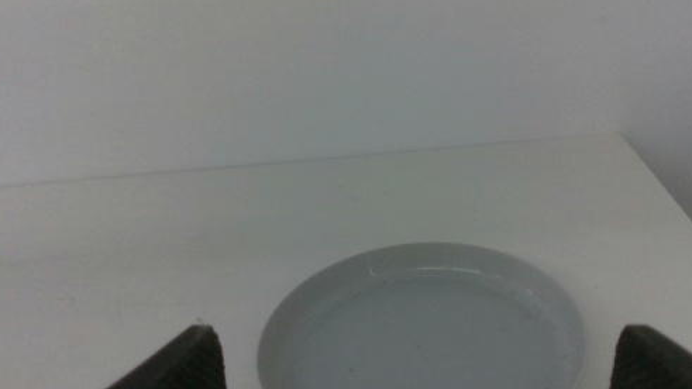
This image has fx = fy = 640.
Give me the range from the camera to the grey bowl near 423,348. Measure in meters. I'd estimate 0.373m.
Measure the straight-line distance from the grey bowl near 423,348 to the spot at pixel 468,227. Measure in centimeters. About 14.7cm apart.
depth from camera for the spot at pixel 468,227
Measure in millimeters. It's 495mm away.
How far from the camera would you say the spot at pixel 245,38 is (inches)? Roughly 23.7in from the viewpoint.
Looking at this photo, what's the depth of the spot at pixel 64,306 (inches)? Somewhere near 18.1in.
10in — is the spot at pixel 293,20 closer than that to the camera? No
